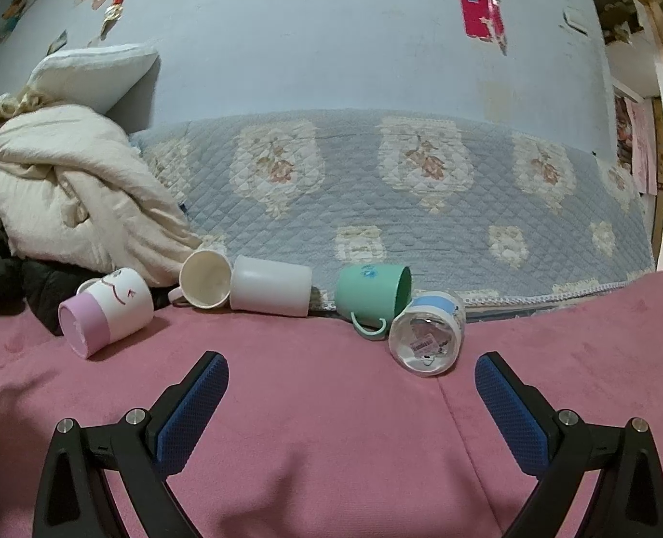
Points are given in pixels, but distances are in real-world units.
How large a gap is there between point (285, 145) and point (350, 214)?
192 mm

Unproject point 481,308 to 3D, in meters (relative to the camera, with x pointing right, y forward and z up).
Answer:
(0.247, 0.443, -0.065)

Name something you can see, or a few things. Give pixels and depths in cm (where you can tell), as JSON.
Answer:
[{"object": "quilted blue floral cover", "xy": [401, 193], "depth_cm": 52.6}, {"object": "clear cup", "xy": [427, 335]}, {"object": "face mug", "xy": [104, 311], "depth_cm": 24.1}]

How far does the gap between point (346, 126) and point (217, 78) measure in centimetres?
38.2

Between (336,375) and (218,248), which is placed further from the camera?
(218,248)

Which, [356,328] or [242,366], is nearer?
[242,366]

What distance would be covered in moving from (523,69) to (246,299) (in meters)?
0.84

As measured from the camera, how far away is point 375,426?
21.7 centimetres

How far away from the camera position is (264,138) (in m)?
0.55

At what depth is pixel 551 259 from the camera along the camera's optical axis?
48.6cm

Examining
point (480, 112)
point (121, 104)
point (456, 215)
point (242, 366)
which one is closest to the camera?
point (242, 366)

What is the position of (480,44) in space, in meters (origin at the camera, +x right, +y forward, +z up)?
(0.368, 0.520, 0.576)

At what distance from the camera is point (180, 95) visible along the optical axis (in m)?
0.61

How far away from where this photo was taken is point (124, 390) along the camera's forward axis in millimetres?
199

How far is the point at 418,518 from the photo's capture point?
126 mm

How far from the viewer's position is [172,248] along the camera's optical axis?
1.291 ft

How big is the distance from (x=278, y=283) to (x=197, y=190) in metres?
0.32

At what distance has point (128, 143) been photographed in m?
0.40
